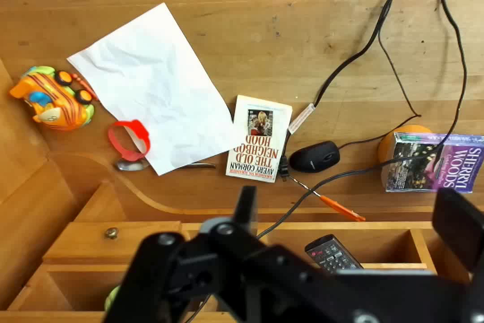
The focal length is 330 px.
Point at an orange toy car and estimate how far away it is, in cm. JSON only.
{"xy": [56, 98], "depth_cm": 58.6}
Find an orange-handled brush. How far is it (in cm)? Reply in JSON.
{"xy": [340, 207], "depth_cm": 68.3}
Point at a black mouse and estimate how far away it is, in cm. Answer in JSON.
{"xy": [315, 157], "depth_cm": 66.3}
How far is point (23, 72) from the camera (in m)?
0.61
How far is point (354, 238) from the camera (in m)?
0.60
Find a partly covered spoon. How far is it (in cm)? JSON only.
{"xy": [132, 165], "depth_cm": 71.1}
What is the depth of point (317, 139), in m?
0.67
